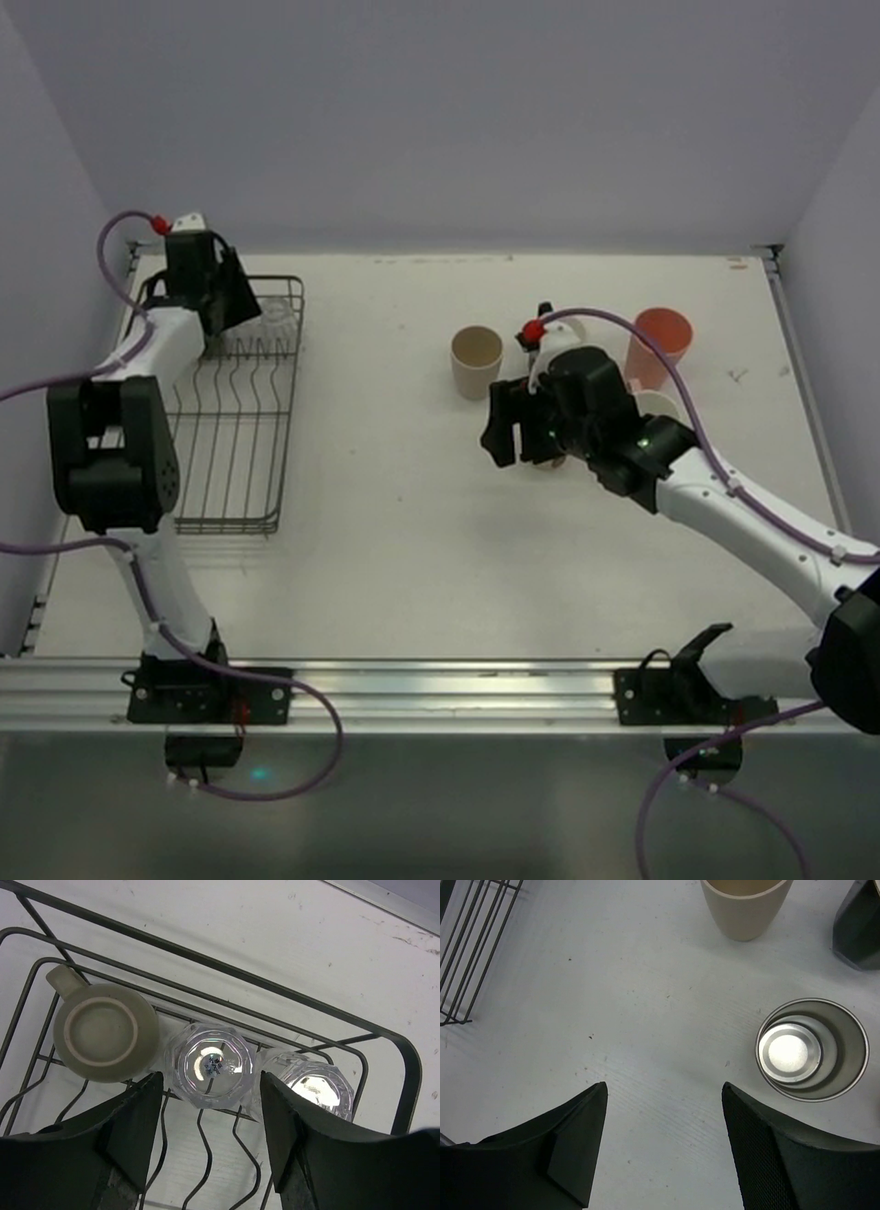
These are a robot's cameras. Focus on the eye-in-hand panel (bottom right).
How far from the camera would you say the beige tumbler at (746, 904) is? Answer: about 20.1 cm
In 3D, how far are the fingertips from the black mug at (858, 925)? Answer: about 19.4 cm
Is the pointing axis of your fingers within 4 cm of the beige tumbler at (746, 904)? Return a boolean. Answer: false
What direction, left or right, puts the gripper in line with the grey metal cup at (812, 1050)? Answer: right
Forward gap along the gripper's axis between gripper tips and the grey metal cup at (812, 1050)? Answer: about 9.2 cm
